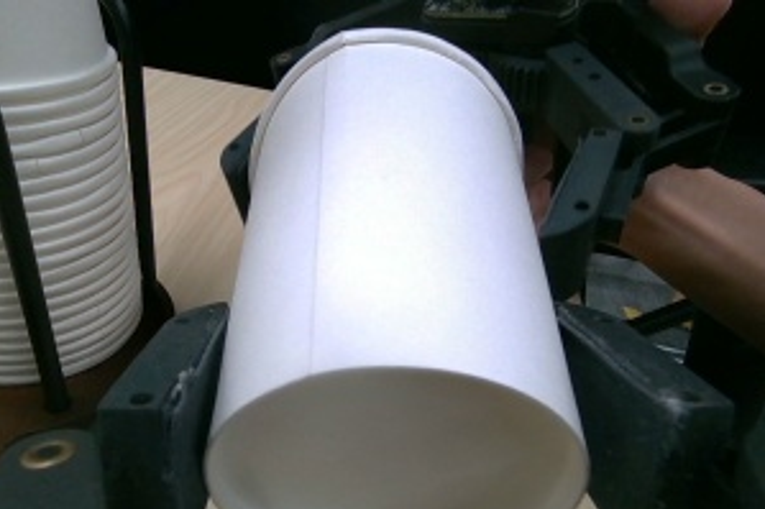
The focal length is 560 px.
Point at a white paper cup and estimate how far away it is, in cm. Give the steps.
Location: (397, 456)
Edge pixels: (240, 281), (556, 328)
Size in the image = √((556 − 240)² + (328 − 281)²) = 319 px
Real size ≈ 4.5 cm
Depth = focal length × real size / size in the image = 560 × 4.5 / 319 = 7.9 cm
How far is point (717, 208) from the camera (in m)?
0.24
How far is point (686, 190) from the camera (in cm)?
24.0
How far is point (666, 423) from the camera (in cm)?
6.4
